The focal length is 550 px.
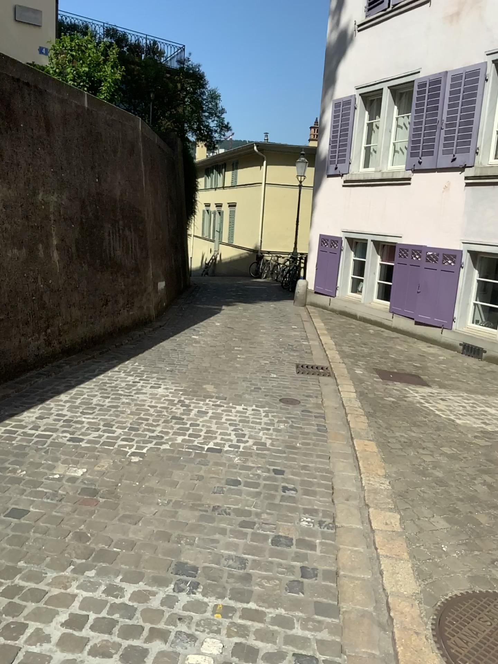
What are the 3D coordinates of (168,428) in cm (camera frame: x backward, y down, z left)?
(-383, 68, 56)

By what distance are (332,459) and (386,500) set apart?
614 mm

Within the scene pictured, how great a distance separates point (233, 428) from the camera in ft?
12.9

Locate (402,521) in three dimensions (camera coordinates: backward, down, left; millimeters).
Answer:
(-2787, 963, -765)

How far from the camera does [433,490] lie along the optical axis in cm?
318

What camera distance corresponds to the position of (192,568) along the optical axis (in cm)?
227

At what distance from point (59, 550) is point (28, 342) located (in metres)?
2.78

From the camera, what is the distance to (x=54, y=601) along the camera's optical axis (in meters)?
1.99

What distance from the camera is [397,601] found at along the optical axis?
2.10m

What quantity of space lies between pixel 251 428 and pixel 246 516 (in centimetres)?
127

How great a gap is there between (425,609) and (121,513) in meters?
1.39

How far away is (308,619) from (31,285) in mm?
3774

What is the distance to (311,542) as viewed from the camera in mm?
2543

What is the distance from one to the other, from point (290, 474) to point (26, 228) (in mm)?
3165

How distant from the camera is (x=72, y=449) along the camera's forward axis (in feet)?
10.9

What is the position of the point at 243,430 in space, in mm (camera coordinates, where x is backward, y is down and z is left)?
(-3912, 710, 44)

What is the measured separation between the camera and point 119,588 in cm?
210

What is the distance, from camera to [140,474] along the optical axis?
3.06 meters
